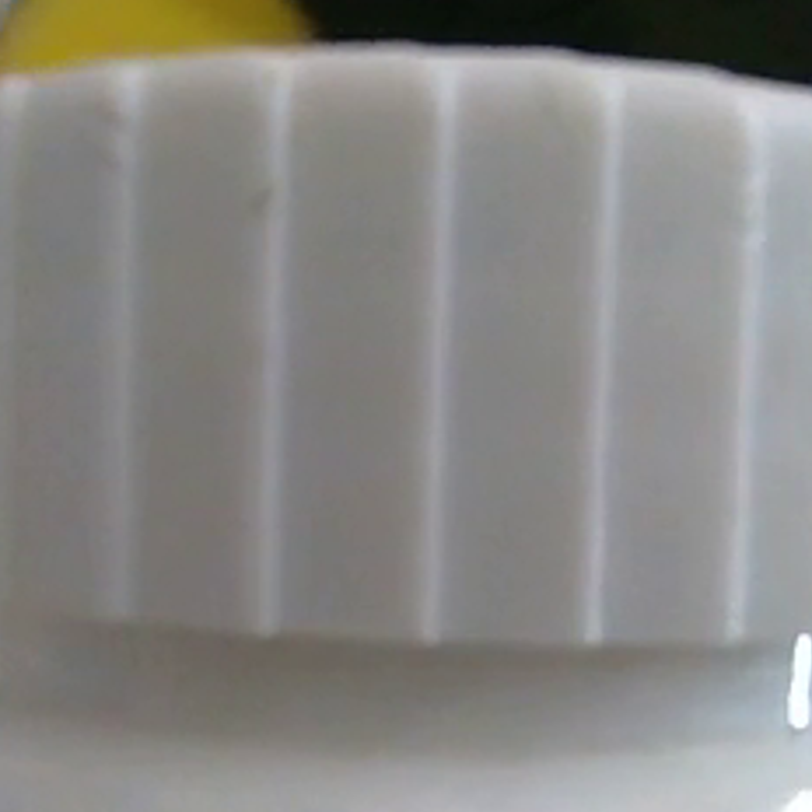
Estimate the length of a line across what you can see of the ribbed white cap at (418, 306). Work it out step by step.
True size ≈ 1.6 cm
Edges: (410, 638), (425, 54)
Size in the image = √((425 - 410)² + (638 - 54)²) = 584 px
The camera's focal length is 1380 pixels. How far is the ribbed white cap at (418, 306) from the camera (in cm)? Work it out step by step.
Distance = focal length × true size / size in the image = 1380 × 1.6 / 584 = 3.8 cm
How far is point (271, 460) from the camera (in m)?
0.040
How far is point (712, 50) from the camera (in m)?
0.139
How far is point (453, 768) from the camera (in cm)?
4.2
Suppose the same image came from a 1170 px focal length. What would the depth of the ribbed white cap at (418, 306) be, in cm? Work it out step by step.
Distance = focal length × true size / size in the image = 1170 × 1.6 / 584 = 3.2 cm
